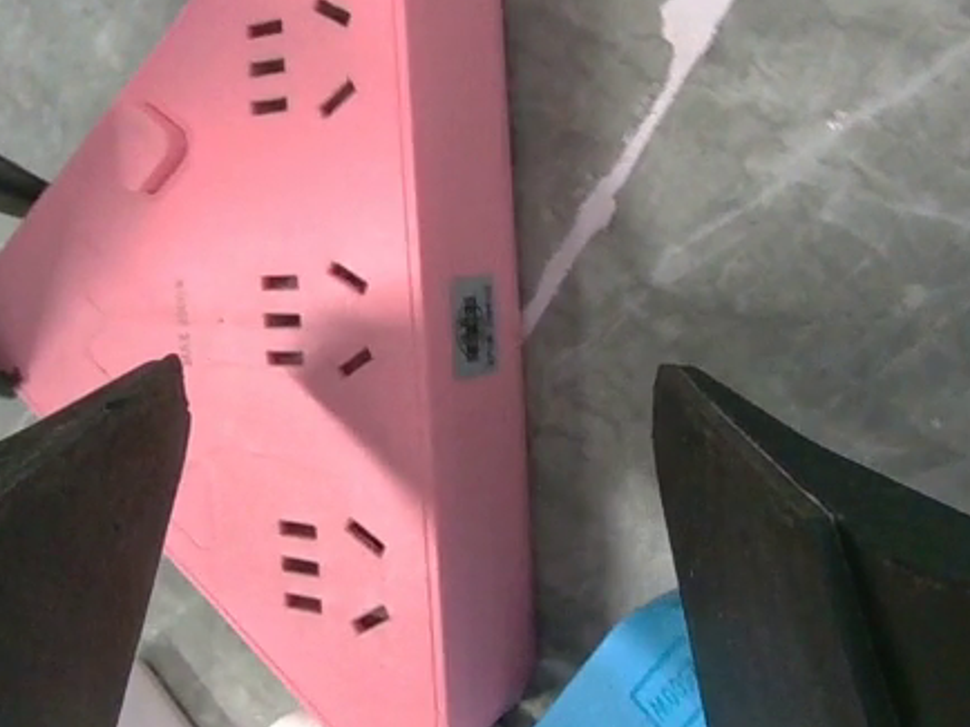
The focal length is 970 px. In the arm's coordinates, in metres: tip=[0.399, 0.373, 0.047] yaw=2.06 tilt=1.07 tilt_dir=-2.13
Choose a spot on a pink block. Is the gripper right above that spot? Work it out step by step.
Pink block: pixel (367, 291)
Where the gripper would land: (427, 384)
Offset right in the picture ≈ -0.008 m
Offset up in the picture ≈ 0.015 m
Picture right, in the arm's axes = (cos(yaw), sin(yaw)) = (cos(2.06), sin(2.06)) = (-0.470, 0.883)
Picture up, in the arm's axes = (-sin(yaw), cos(yaw)) = (-0.883, -0.470)
Move = offset right × picture right + offset up × picture up = -0.008 × (-0.470, 0.883) + 0.015 × (-0.883, -0.470) = (-0.009, -0.014) m
Target = tip + move = (0.399, 0.373) + (-0.009, -0.014) = (0.390, 0.359) m
Length of the move = √((-0.009)² + (-0.014)²) = 0.017 m
Lined up (within 0.02 m)? 0.017 < 0.02, so yes
